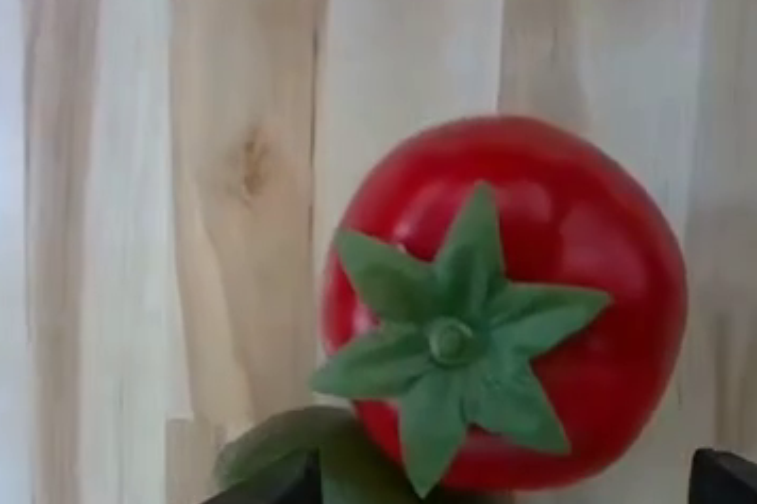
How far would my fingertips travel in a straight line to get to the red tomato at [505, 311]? 1.0 in
